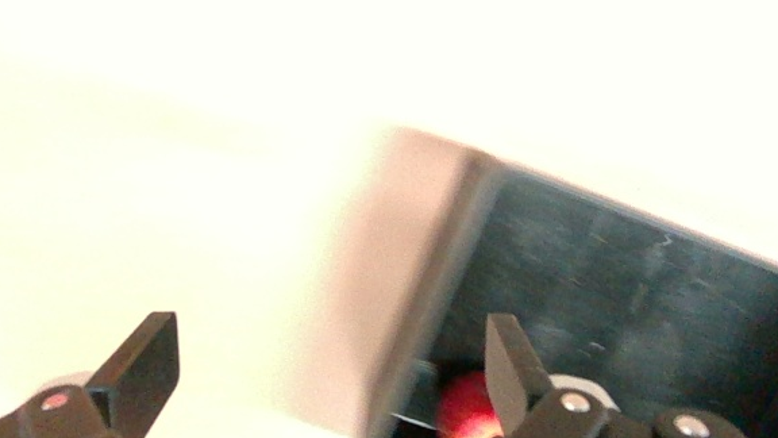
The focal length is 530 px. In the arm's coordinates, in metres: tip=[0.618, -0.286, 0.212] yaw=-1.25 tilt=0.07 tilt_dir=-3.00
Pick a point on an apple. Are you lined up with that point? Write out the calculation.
Apple: pixel (466, 422)
Going straight down, the gripper lands at: (354, 184)
Error right in the image: about 0.074 m
Error up in the image: about -0.152 m
Image right, in the arm's axes = (cos(yaw), sin(yaw)) = (cos(-1.25), sin(-1.25)) = (0.315, -0.949)
Image up, in the arm's axes = (-sin(yaw), cos(yaw)) = (0.949, 0.315)
Move = error right * image right + error up * image up = 0.074 * (0.315, -0.949) + (-0.152) * (0.949, 0.315) = (-0.121, -0.118) m
New position = tip + move = (0.618, -0.286) + (-0.121, -0.118) = (0.497, -0.404) m
Length of the move = sqrt((-0.121)^2 + (-0.118)^2) = 0.169 m
Lined up (within 0.02 m)? 0.169 >= 0.02, so no
